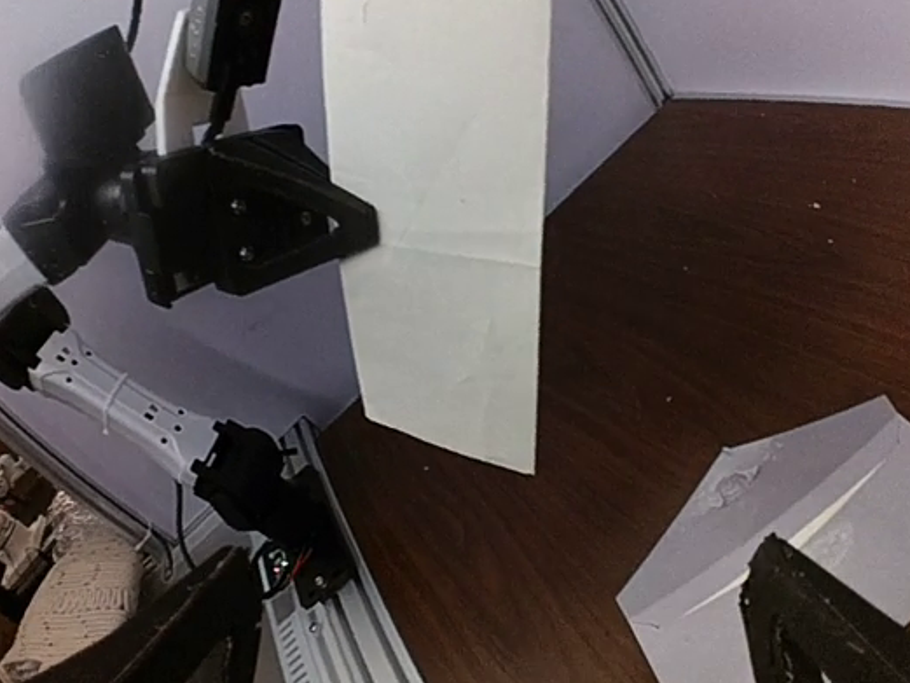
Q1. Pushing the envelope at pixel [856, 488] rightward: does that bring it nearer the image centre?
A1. no

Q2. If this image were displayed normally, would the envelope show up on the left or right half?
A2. right

